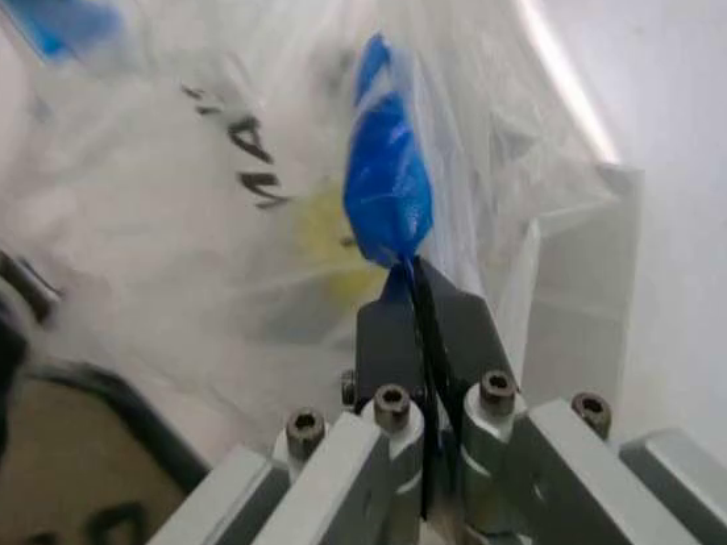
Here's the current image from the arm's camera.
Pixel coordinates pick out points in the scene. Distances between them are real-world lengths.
distance from the spot at pixel (444, 46) to the spot at pixel (146, 516) is roughly 20.9 in
The z-distance from the camera to the spot at pixel (574, 267) is 12.9 in.
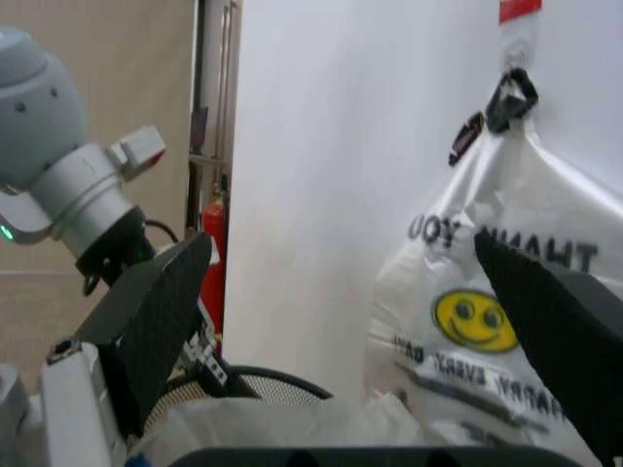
distance from the spot at pixel (164, 67) to the spot at pixel (443, 176) is roughly 77.9 in
The z-distance from the camera to the spot at pixel (377, 233) is 23.3 in.
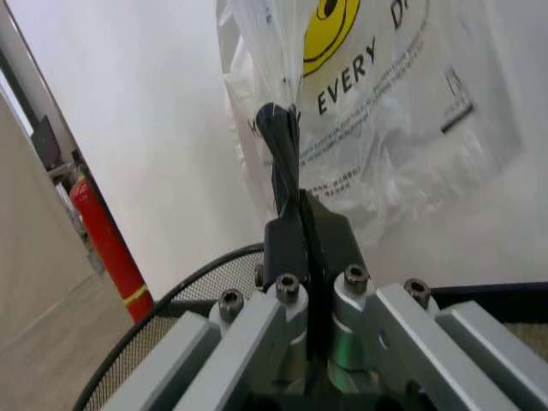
distance from the spot at pixel (348, 166) to the spot at pixel (515, 46) is roughly 8.2 in
The z-distance from the camera to the spot at pixel (379, 87) is 14.7 in.
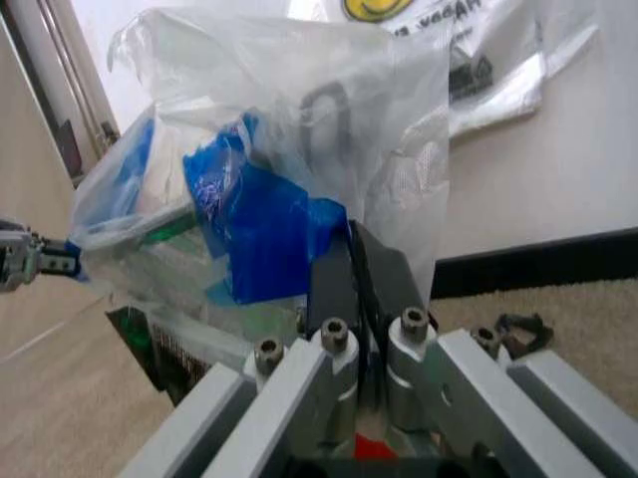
distance from the spot at pixel (487, 185) to the spot at pixel (617, 291) is roughly 6.9 in
The z-distance from the camera to the spot at pixel (403, 330) is 3.6 in.
